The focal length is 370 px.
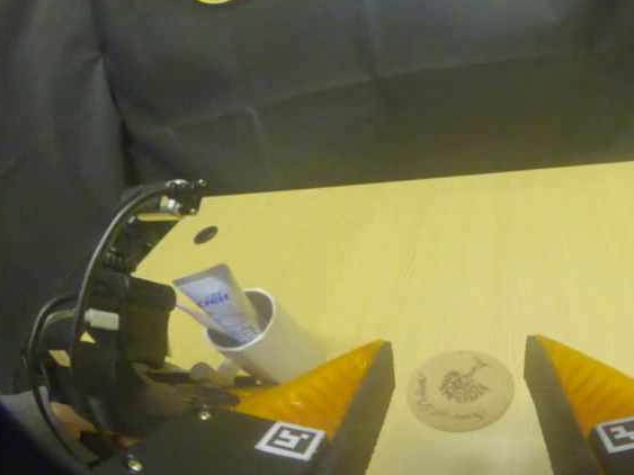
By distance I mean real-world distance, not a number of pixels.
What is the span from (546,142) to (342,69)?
39.3 centimetres

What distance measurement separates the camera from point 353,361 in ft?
0.451

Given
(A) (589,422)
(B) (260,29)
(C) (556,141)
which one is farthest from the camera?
(B) (260,29)

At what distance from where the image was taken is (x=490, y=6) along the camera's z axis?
381 mm

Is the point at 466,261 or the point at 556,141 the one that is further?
the point at 556,141

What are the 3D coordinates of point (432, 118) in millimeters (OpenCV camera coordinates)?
(190, -230, 561)

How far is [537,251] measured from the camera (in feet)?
1.167

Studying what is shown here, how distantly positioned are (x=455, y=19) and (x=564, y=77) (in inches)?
7.92

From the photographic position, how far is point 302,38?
0.593 m

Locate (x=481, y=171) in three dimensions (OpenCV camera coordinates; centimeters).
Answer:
(28.7, -13.1, 57.8)

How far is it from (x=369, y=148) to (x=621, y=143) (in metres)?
0.461

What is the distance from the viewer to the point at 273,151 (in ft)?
2.585

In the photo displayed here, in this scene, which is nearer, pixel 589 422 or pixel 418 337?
pixel 589 422

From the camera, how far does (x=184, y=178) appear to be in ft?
3.145

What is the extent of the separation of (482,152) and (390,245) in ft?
0.869

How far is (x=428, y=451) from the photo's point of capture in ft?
0.790

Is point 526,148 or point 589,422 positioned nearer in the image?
point 589,422

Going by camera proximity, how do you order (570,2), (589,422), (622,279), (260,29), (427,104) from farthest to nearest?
(260,29), (427,104), (570,2), (622,279), (589,422)

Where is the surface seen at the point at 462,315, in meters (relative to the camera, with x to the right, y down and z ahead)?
(0.140, 0.093, 0.338)

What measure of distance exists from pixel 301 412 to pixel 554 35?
0.570m

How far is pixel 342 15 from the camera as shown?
0.525 meters

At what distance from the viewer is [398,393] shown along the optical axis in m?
0.299

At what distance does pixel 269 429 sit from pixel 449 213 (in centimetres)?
45.6
